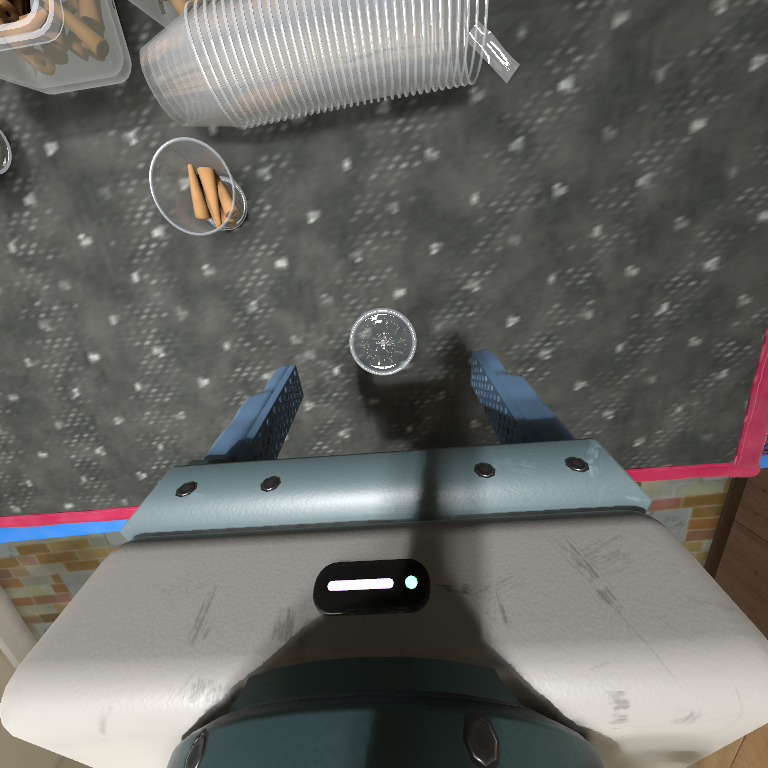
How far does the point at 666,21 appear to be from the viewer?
9.22 inches

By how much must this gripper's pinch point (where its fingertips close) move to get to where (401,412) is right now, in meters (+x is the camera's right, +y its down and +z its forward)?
(0.020, 0.038, 0.178)

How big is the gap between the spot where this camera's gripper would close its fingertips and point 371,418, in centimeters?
18.7

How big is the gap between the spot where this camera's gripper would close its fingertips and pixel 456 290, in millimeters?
177

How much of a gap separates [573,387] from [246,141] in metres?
0.398

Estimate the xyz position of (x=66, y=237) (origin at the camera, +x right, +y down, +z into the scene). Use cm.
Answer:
(-30.8, -14.2, 29.1)

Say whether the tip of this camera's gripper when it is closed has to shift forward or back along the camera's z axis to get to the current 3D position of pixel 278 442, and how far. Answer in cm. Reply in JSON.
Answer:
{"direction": "back", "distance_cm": 3.5}

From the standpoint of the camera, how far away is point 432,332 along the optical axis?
31.3 cm

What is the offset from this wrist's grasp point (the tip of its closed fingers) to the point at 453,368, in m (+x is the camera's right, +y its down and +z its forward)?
(0.075, -0.011, 0.161)

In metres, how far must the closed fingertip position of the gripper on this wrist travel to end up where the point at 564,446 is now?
0.103

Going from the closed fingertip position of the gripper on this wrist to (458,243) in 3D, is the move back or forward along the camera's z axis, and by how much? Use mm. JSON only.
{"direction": "forward", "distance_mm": 122}

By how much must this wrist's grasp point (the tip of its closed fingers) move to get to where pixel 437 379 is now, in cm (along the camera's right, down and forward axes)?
(5.8, 0.1, 16.5)

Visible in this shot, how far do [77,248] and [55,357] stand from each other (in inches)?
4.92

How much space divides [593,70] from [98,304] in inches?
19.72

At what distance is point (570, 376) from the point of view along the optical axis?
324 millimetres

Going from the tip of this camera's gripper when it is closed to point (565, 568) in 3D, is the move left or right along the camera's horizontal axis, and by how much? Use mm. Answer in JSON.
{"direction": "right", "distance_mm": 29}

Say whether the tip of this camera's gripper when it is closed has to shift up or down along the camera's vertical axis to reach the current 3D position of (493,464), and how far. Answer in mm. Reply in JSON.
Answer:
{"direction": "down", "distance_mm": 24}

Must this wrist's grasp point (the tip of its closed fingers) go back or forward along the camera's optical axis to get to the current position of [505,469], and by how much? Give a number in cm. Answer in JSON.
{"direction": "back", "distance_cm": 9.5}

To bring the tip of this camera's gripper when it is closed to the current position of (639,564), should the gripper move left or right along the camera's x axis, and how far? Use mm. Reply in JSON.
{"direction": "right", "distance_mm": 41}

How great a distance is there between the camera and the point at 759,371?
1.042 ft
